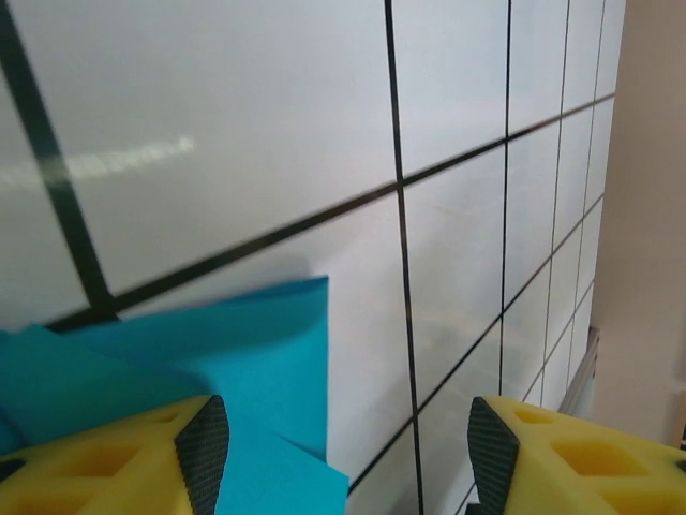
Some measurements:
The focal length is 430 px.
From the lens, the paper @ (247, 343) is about 10.0 cm away.
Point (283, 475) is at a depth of 11.5 cm.
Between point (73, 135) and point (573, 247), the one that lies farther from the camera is point (573, 247).
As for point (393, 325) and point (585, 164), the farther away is point (585, 164).
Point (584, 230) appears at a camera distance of 40.1 cm.
